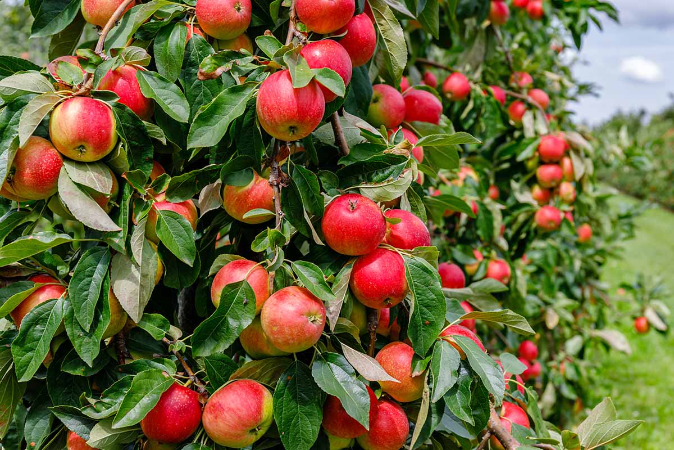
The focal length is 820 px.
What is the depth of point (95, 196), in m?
0.84
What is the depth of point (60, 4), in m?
1.00
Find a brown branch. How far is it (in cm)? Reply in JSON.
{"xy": [186, 368], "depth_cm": 88.1}
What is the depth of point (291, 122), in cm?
82.3
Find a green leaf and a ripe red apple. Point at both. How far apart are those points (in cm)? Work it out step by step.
Green leaf: at (424, 304), depth ≈ 86.3 cm
Ripe red apple: at (289, 107), depth ≈ 81.4 cm
Offset in the image plane ≈ 24.5 cm
Depth offset = 86.3 - 81.4 = 4.9 cm
Distance = sqrt(offset in the image plane^2 + depth offset^2) = sqrt(24.5^2 + 4.9^2) = 25.0 cm
